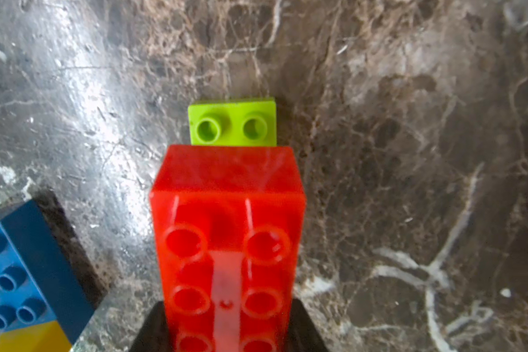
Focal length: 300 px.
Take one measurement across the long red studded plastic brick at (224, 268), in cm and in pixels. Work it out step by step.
Physical size ≈ 3.1 cm
Opposite edges: (159, 268), (294, 270)
Size in the image = √((294 - 159)² + (270 - 268)²) = 135 px
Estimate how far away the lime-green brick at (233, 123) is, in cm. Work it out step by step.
Physical size ≈ 3.1 cm
Opposite edges: (189, 125), (275, 122)
Size in the image = √((275 - 189)² + (125 - 122)²) = 86 px
Depth = focal length · physical size / size in the image = 300 · 3.1 / 86 = 10.8 cm
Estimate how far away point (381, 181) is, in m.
0.118
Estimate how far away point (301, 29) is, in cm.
10.5
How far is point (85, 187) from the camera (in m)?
0.135
